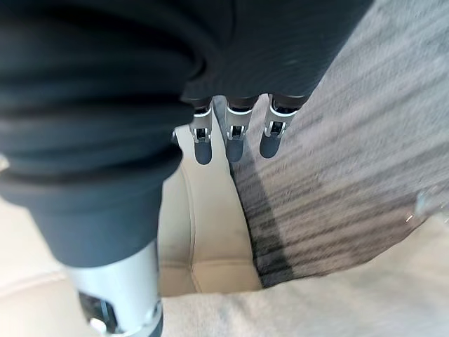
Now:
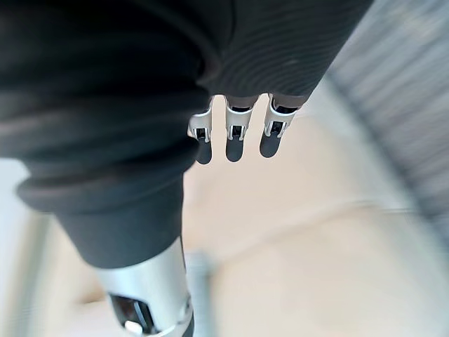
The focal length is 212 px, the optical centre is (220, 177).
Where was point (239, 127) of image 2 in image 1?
on the gripper
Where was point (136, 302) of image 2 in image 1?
on the gripper
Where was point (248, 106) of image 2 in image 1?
on the gripper
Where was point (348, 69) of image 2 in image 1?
hidden
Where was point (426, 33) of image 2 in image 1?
hidden
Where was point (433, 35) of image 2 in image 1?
hidden
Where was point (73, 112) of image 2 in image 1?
on the gripper
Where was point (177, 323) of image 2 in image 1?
on the gripper
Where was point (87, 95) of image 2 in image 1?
on the gripper
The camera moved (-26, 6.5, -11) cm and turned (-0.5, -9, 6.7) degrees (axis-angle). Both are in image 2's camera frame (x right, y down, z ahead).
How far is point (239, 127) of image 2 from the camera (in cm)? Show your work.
Same point in image 1: it moves with the camera, so can't triangulate
Depth by eye ~ 15.7 cm
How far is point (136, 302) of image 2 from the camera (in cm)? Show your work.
Same point in image 1: it moves with the camera, so can't triangulate
Depth by eye ~ 7.1 cm
